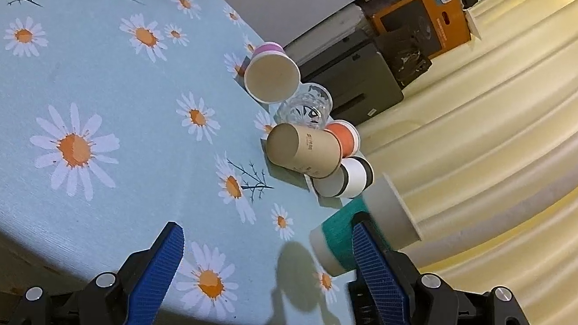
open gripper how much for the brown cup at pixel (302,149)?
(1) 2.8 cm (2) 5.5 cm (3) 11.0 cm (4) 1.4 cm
2
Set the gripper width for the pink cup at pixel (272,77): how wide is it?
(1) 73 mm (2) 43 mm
1
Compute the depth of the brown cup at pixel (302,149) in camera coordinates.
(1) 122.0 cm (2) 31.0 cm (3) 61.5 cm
2
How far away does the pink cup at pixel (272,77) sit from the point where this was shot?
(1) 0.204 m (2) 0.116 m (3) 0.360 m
3
